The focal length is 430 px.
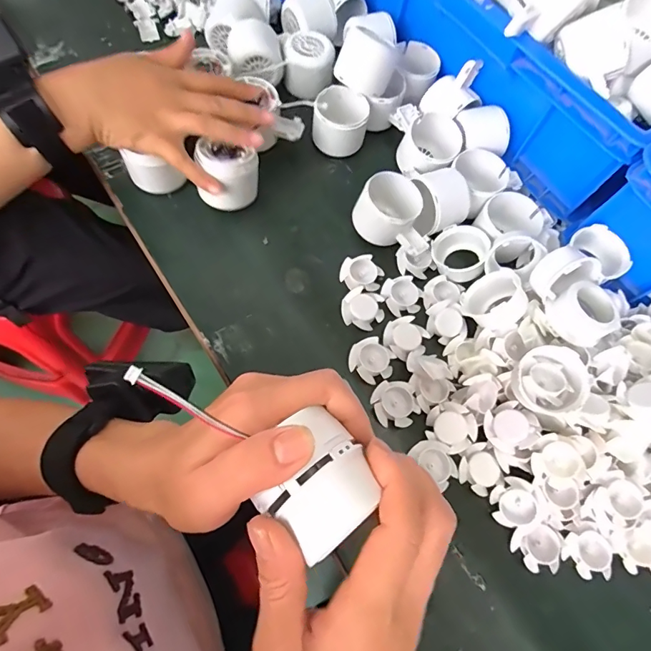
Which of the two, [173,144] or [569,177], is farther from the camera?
[569,177]

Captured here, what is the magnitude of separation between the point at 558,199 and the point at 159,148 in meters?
0.41

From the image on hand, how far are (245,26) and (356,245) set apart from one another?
0.27m

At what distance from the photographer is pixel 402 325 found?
0.40 meters

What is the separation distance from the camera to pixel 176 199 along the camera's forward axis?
0.43 m

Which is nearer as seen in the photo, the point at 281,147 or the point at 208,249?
the point at 208,249

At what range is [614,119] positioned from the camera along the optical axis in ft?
1.23

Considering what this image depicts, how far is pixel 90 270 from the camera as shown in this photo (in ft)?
2.06

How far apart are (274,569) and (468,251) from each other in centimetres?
36.0

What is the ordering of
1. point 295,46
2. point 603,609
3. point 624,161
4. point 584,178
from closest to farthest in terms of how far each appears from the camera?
1. point 603,609
2. point 624,161
3. point 584,178
4. point 295,46

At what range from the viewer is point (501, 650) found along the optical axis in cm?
31.3

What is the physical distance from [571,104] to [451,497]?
1.211 ft

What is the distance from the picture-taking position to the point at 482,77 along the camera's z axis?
1.536 ft

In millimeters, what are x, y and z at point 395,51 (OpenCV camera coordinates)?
(74, -292, 454)

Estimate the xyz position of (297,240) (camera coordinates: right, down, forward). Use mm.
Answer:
(-29, -86, 434)

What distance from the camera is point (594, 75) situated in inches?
15.17

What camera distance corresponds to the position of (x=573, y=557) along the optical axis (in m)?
0.34

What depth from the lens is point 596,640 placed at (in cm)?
32.2

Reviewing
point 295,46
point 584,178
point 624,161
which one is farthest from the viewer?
point 295,46

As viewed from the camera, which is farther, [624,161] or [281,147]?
[281,147]

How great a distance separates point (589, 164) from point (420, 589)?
1.367 feet

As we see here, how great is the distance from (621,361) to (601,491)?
0.351ft

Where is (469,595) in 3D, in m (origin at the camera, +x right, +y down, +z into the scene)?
(0.110, 0.206, 0.325)
